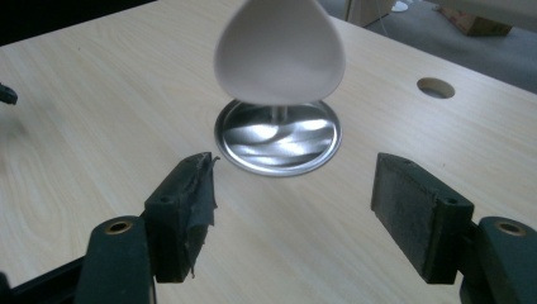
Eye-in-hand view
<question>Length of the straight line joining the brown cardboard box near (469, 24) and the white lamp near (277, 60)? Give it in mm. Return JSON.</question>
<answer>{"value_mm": 2287}</answer>
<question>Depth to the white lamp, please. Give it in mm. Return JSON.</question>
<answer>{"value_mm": 193}</answer>
